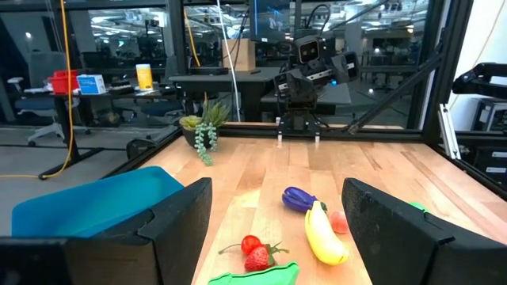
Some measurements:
Operator: With y pointing up, when moving the mouse from the green pea pod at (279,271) to the blue tupperware, is the vertical offset positive or negative?
Robot: positive
Operator: If objects were handed over in order from the top of the image to the bottom, which of the blue tupperware or the green pea pod would be handed over last?
Robot: the green pea pod
Operator: If a pan meant to centre the blue tupperware went the right way but far too far, which edge of the view would the blue tupperware drift toward, right or left?
Robot: right
Operator: In a Ken Burns effect going from the banana to the blue tupperware, does the view drift right or left?
Robot: left
Operator: Relative to the green pea pod, does the eggplant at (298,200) belong to the background or the foreground of the shot?
Robot: the background
